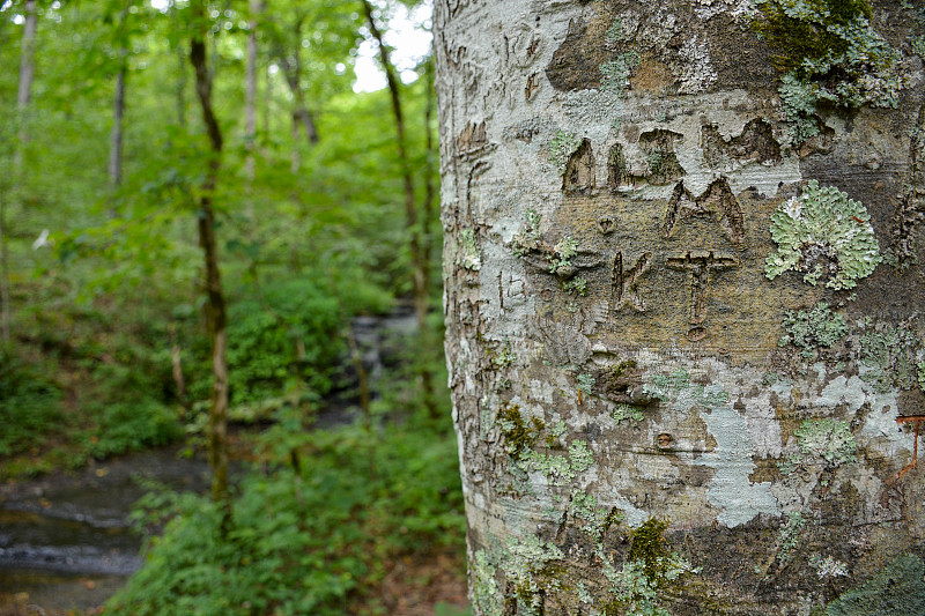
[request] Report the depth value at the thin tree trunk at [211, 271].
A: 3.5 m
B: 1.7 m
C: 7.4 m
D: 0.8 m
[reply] A
